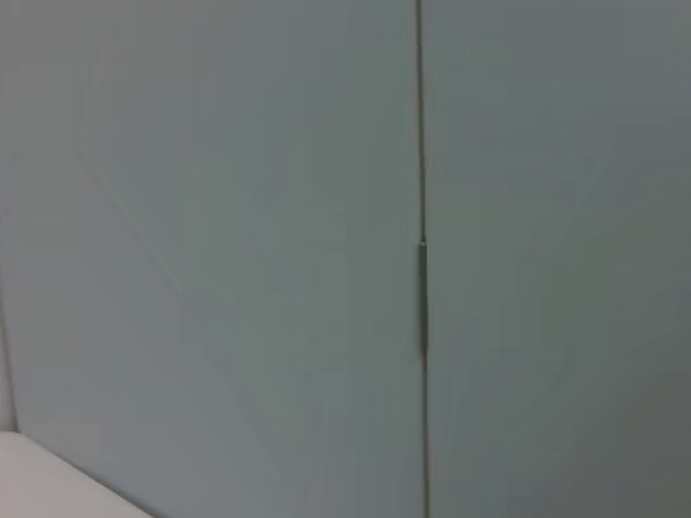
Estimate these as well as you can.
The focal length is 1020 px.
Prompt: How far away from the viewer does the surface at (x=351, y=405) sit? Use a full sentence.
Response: The surface at (x=351, y=405) is at a depth of 461 mm.

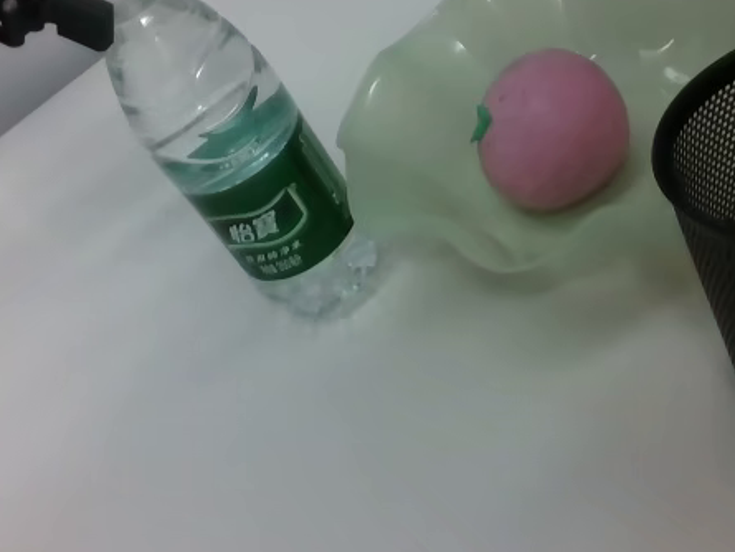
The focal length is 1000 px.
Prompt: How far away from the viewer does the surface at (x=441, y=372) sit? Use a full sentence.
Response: The surface at (x=441, y=372) is at a depth of 392 mm.

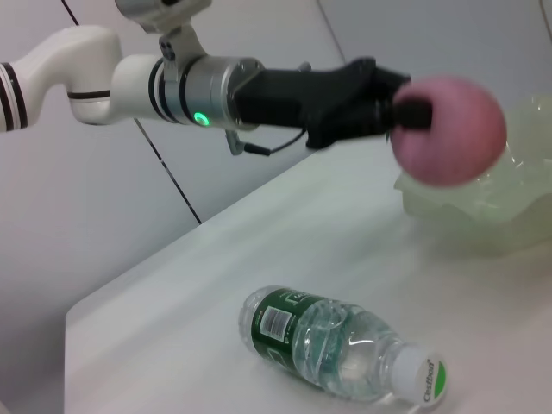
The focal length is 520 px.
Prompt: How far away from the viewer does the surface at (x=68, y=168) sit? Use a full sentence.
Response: The surface at (x=68, y=168) is at a depth of 805 mm.

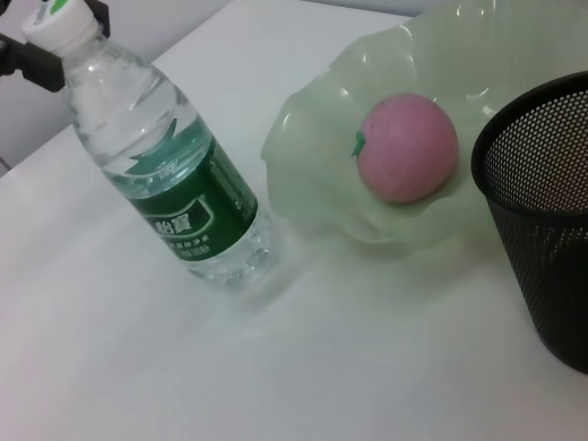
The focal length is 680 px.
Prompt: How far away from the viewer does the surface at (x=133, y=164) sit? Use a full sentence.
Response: The surface at (x=133, y=164) is at a depth of 366 mm.

